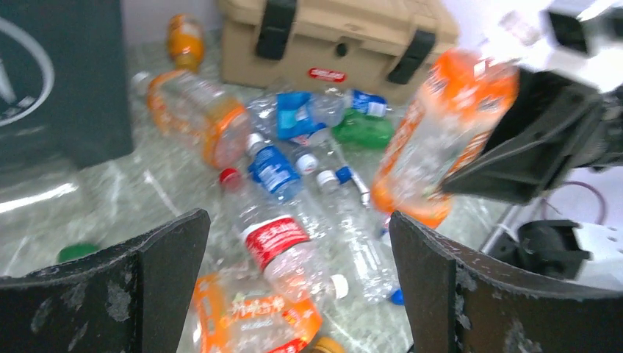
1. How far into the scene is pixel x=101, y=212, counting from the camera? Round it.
Estimated at 41 centimetres.
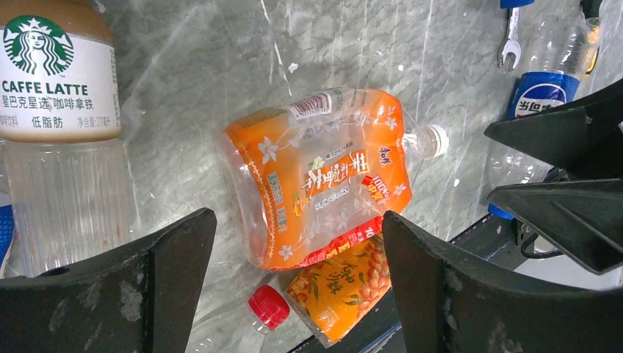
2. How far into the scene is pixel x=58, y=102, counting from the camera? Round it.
Estimated at 15 centimetres.
